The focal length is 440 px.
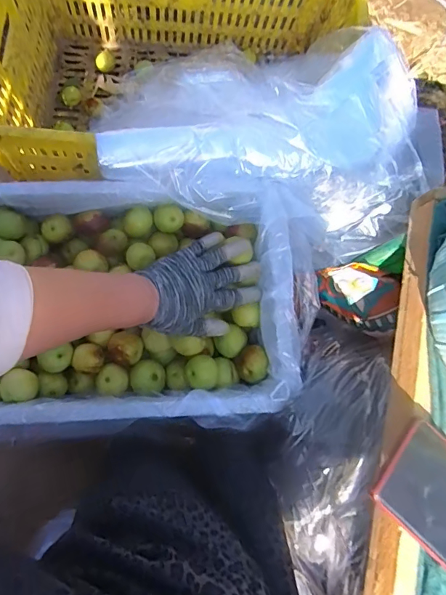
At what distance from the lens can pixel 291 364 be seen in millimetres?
536

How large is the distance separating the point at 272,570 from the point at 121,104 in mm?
673

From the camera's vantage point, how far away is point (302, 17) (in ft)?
2.444

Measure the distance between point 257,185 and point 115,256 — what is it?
212mm

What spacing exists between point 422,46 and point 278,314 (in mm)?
716

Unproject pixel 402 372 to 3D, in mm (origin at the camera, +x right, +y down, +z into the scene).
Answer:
(159, 62, 438)

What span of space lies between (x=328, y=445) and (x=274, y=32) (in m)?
0.708

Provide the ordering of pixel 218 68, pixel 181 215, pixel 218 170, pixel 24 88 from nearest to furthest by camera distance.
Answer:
pixel 218 170 → pixel 181 215 → pixel 24 88 → pixel 218 68

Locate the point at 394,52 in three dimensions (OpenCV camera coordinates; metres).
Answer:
(0.221, -0.321, 0.556)

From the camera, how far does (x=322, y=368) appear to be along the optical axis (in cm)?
54.0

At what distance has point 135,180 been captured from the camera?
53.8cm

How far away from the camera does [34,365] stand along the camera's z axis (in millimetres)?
547

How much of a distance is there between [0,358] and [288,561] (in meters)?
0.324

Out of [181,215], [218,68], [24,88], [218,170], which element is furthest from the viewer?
[218,68]

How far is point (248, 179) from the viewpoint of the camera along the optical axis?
1.783 ft

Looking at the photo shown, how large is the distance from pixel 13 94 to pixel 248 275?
1.463ft

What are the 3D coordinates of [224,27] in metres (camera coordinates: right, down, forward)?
(0.003, -0.510, 0.762)

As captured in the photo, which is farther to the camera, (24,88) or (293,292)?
(24,88)

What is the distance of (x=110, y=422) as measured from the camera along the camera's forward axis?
506 mm

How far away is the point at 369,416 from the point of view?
1.650 ft

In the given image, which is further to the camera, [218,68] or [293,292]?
[218,68]

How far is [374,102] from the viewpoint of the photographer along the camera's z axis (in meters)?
0.542
